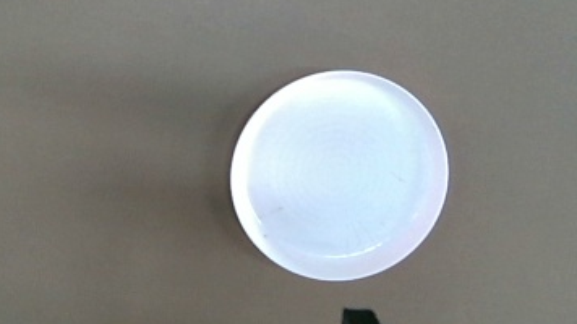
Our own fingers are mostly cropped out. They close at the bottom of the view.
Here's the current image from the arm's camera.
How far does the arm still need to advance before the fingertips are even with the pale plate at (337,174), in millimeters? No need to be exact.
376 millimeters
Would the gripper have to move left or right to meet the pale plate at (337,174)?
right
